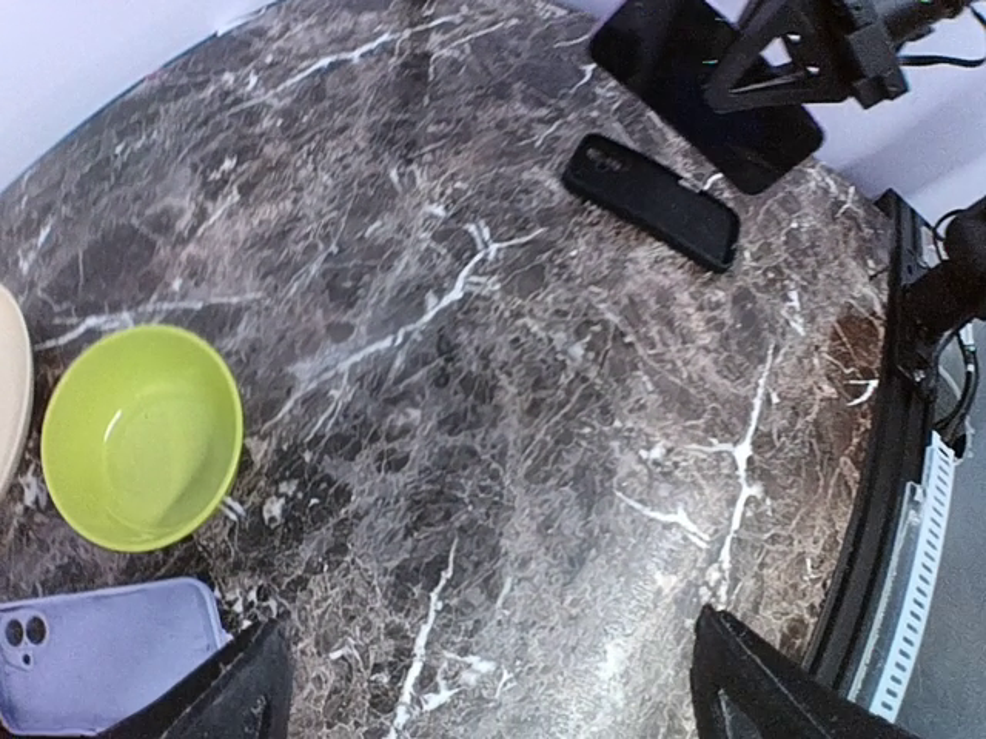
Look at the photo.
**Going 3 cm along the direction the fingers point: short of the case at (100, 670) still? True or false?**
true

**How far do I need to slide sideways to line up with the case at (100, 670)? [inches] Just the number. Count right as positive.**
-8.0

